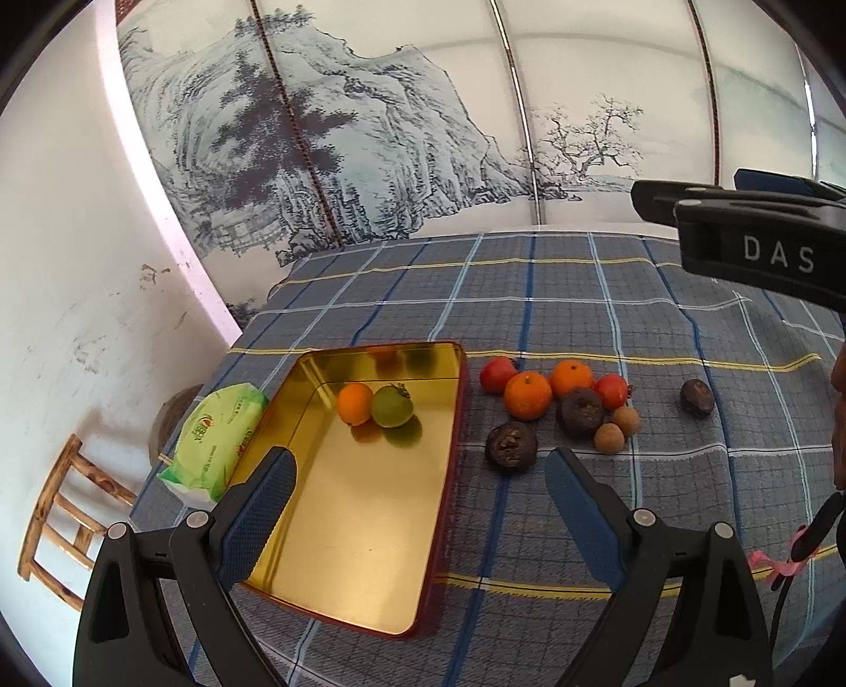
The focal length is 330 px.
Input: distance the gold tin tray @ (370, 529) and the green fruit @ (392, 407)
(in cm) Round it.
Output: 10 centimeters
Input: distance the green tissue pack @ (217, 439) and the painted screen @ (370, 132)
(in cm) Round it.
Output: 66 centimeters
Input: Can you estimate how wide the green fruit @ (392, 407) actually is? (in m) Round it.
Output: 0.04 meters
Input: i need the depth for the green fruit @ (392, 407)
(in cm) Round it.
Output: 28 centimeters
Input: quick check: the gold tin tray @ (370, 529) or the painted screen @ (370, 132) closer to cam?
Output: the gold tin tray
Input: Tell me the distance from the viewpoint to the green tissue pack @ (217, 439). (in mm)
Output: 263 millimeters
